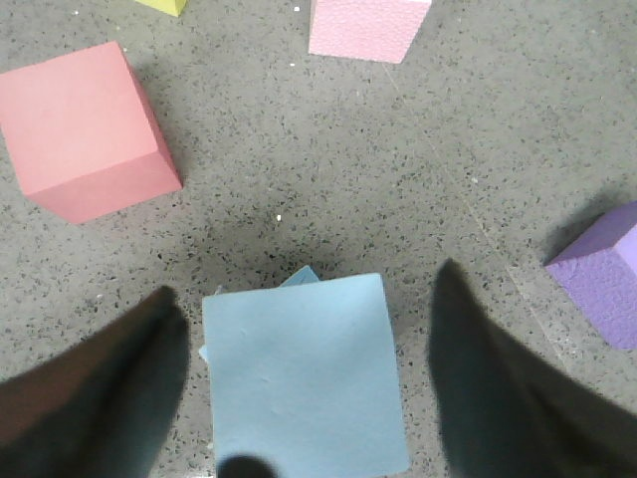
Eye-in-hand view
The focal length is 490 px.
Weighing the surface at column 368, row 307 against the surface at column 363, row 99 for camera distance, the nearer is the surface at column 368, row 307.
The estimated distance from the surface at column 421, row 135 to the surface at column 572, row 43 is 0.13 metres.
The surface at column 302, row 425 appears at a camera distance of 0.15 metres.
